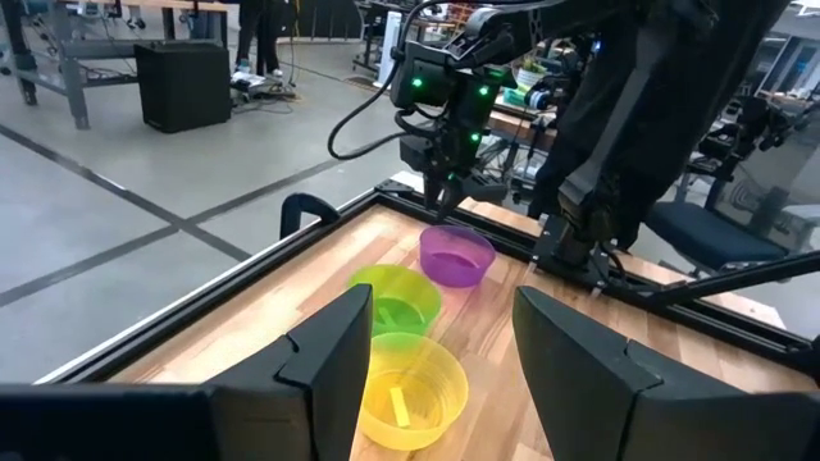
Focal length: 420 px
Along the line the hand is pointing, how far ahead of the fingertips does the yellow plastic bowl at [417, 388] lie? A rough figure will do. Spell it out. Twenty-six centimetres
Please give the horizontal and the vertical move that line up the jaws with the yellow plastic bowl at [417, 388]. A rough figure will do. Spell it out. Left: one centimetre, then down: twenty-five centimetres
